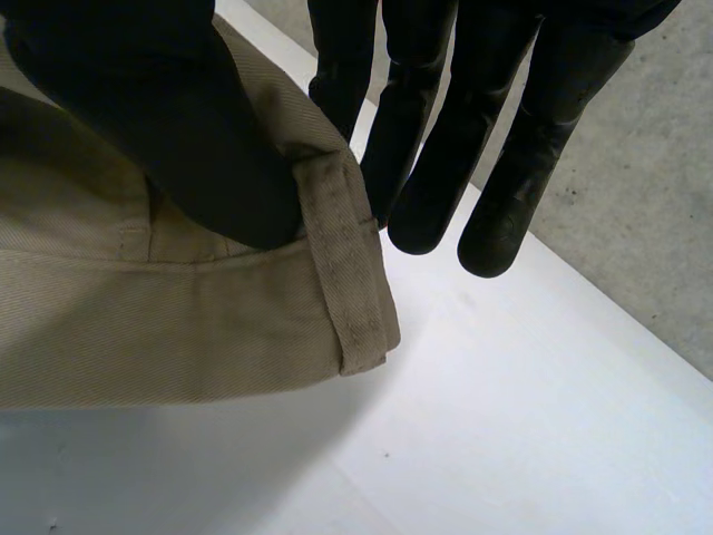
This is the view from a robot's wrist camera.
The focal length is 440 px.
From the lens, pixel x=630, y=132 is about 54.3cm away.
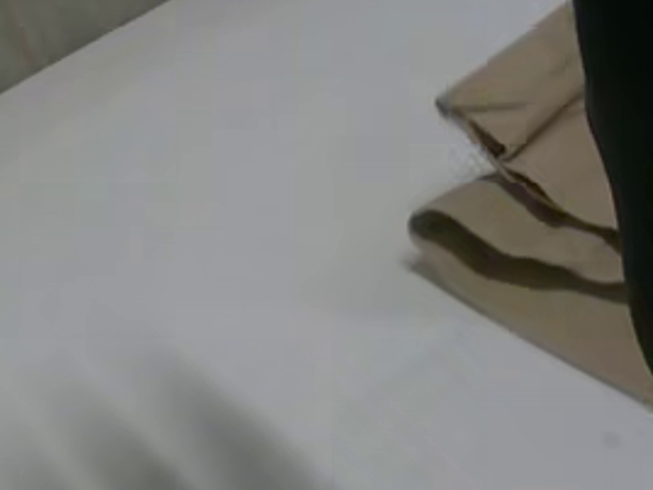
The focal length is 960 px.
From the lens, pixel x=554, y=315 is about 39.0cm away.
